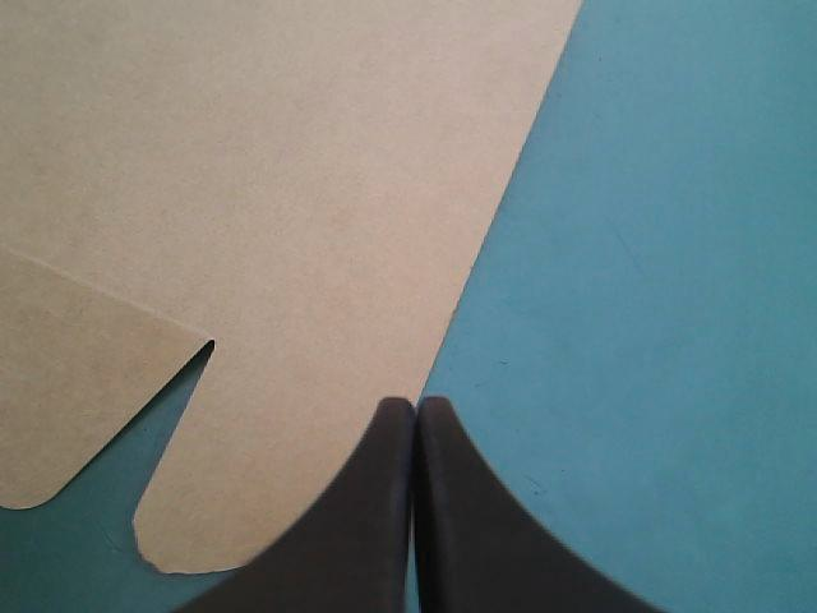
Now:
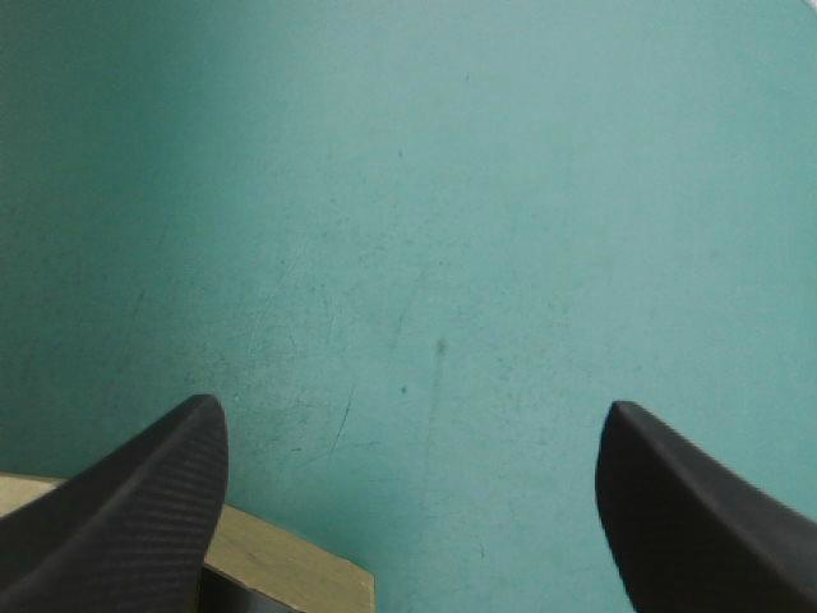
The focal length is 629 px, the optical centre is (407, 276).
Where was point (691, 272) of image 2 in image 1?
out of view
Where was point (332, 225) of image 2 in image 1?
out of view
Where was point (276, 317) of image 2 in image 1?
out of view
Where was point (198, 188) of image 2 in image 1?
out of view
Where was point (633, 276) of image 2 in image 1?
out of view
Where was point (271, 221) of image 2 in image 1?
out of view
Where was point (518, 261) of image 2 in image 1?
out of view
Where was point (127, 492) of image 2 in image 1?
on the gripper
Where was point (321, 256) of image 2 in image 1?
out of view
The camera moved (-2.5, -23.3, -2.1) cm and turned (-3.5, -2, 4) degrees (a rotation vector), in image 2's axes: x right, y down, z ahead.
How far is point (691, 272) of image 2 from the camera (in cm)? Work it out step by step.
Match in image 1: out of view, so can't triangulate
Estimated depth: about 44.3 cm
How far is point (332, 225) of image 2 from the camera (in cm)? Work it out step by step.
Match in image 1: out of view, so can't triangulate
Estimated depth: about 43.1 cm
